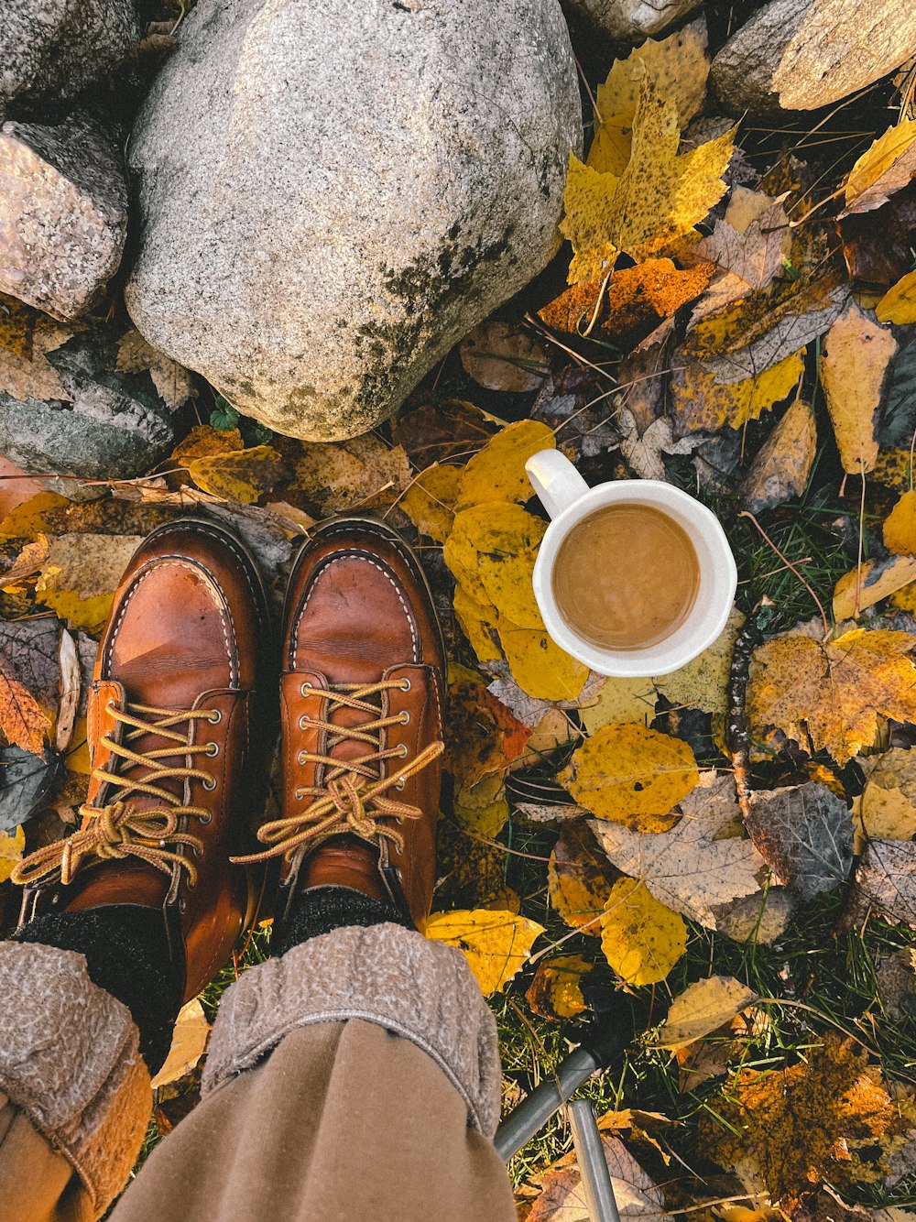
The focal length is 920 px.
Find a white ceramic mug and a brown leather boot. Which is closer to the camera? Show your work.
White ceramic mug: at (658, 496), depth ≈ 44.7 cm
Brown leather boot: at (168, 748), depth ≈ 54.0 cm
Compare the depths: 44.7 < 54.0
Closer: white ceramic mug
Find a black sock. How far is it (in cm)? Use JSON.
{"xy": [123, 965], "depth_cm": 43.7}
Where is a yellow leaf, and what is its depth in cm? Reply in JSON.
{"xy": [641, 192], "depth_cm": 46.6}
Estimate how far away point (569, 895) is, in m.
0.554
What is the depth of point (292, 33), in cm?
42.7
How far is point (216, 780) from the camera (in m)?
0.543
